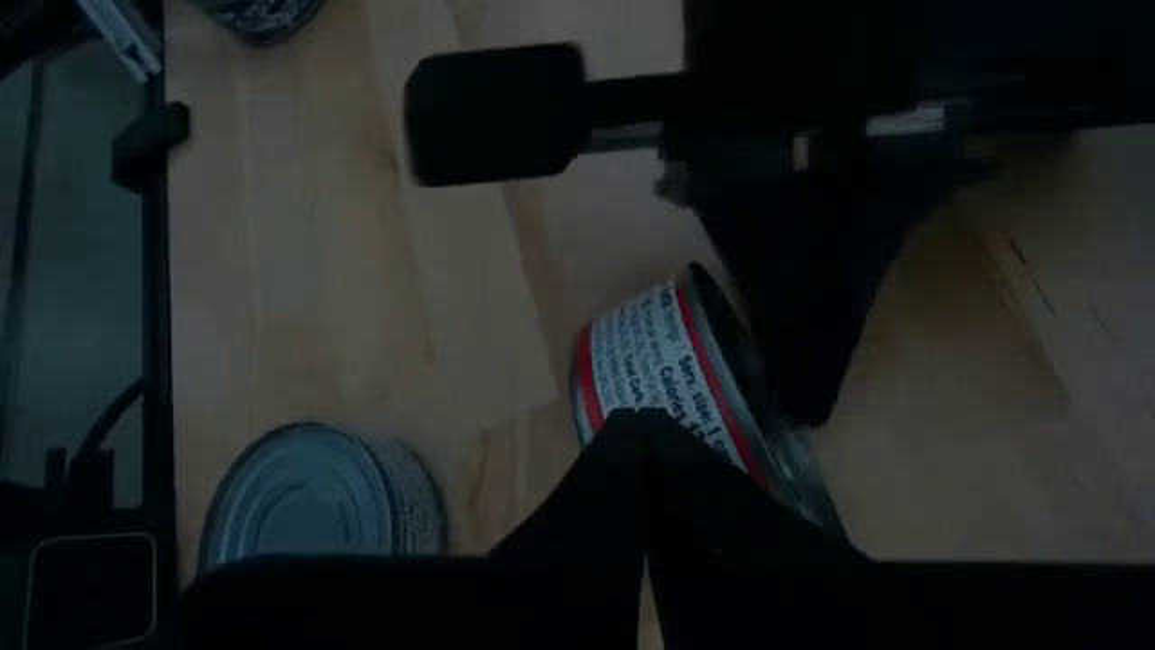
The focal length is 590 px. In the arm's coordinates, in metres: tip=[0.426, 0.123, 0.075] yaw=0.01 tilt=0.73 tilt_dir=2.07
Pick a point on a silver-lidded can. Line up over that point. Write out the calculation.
Silver-lidded can: pixel (668, 358)
Spot straight below the gripper: (723, 455)
Gap right in the picture ≈ 0.005 m (as if seen from straight overhead; perspective puts the point's pixel left of the landing spot)
Gap up in the picture ≈ 0.014 m
Picture right, in the arm's axes = (cos(yaw), sin(yaw)) = (cos(0.01), sin(0.01)) = (1.000, 0.010)
Picture up, in the arm's axes = (-sin(yaw), cos(yaw)) = (-0.010, 1.000)
Move = gap right × picture right + gap up × picture up = 0.005 × (1.000, 0.010) + 0.014 × (-0.010, 1.000) = (0.005, 0.014) m
Goal = tip + move = (0.426, 0.123) + (0.005, 0.014) = (0.431, 0.137) m
Distance to move = √(0.005² + 0.014²) = 0.015 m
Lined up to begin with (within 0.02 m)? 0.015 < 0.02, so yes
